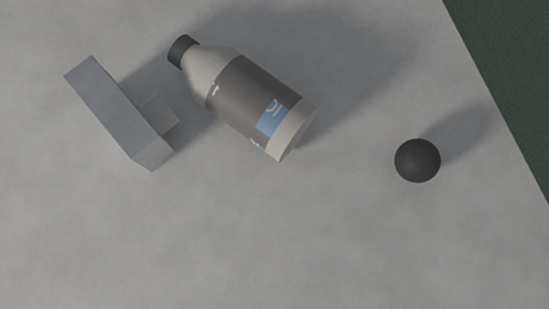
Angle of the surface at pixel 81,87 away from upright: 90 deg
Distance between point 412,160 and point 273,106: 5.0 inches
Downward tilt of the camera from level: 78 deg
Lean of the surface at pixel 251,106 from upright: 70 deg
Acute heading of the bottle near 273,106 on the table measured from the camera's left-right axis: 37 deg
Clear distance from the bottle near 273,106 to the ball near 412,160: 3.1 inches
